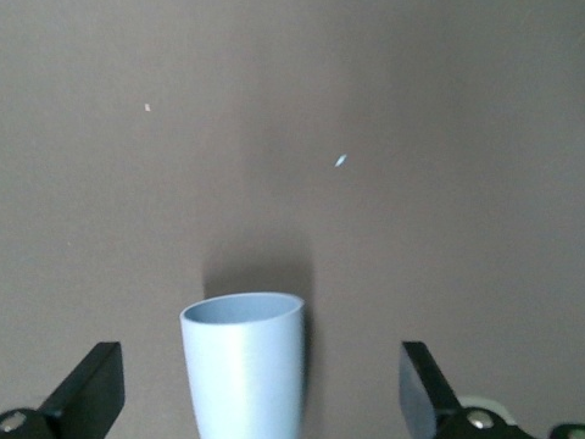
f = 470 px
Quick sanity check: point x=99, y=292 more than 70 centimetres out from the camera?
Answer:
Nope
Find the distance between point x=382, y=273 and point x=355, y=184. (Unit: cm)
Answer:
7.1 centimetres
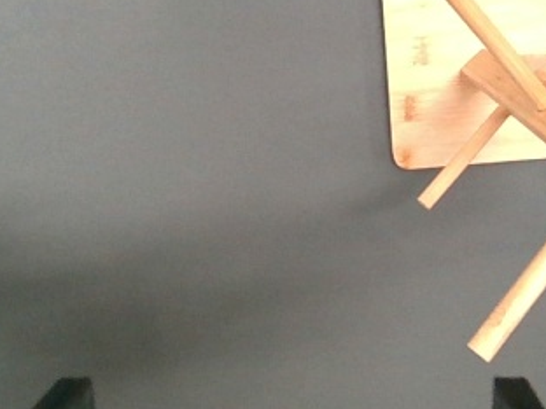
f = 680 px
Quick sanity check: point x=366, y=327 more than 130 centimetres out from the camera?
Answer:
Nope
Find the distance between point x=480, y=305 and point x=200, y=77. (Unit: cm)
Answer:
32.2 centimetres
